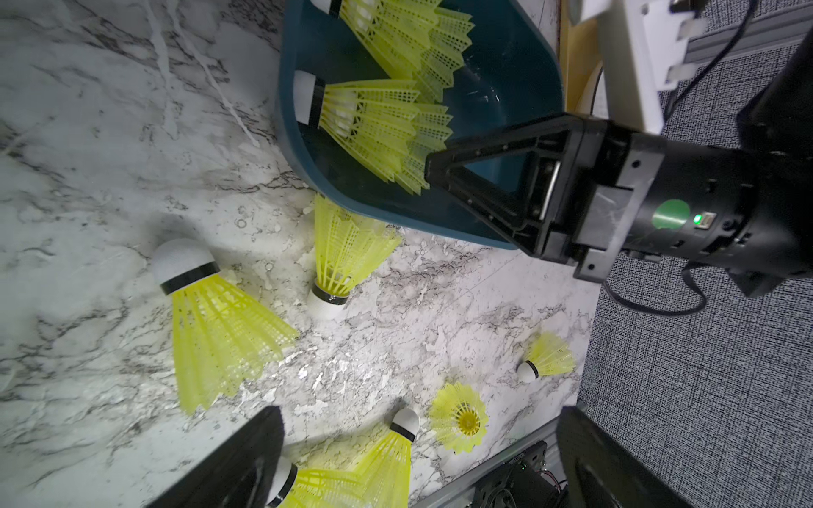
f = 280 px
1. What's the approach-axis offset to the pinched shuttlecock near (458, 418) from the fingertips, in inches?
5.9 inches.
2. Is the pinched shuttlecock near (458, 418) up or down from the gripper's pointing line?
Down.
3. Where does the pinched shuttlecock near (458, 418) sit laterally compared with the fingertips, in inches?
Right 2.0 inches.
